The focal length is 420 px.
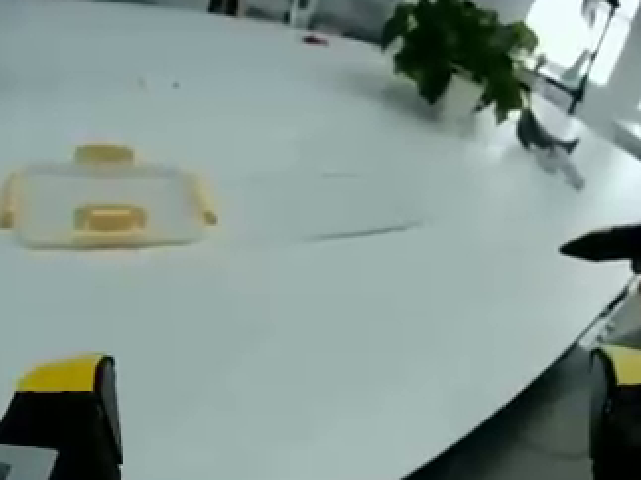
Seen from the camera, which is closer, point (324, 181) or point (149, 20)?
point (324, 181)

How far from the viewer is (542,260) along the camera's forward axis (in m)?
0.510

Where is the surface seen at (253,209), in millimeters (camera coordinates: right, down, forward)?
(-68, -30, 419)

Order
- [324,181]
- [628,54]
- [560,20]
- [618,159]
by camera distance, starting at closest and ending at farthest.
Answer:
[324,181] → [618,159] → [628,54] → [560,20]

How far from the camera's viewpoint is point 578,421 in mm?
298

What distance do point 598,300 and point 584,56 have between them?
210.2 centimetres

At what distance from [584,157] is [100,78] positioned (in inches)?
49.59

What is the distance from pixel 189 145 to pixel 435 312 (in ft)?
1.081

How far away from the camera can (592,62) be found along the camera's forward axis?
6.064 feet

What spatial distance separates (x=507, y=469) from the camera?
0.257 metres

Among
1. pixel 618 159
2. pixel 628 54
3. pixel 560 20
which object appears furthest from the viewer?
pixel 560 20

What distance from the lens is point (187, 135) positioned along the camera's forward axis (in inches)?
19.28

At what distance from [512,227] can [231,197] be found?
1.295ft

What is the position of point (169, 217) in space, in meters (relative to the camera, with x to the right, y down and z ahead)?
(-0.137, -0.017, 0.365)

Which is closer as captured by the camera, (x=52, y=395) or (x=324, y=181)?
(x=52, y=395)

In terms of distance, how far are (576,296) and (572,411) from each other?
20.3 cm

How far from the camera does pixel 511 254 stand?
1.635 ft

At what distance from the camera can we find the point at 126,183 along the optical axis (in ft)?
1.251

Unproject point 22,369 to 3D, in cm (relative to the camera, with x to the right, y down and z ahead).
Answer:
(-18.8, 9.2, 20.9)

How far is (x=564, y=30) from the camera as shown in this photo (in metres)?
4.457

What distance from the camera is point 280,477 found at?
222 millimetres

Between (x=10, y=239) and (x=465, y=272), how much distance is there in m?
0.443

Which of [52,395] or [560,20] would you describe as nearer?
[52,395]
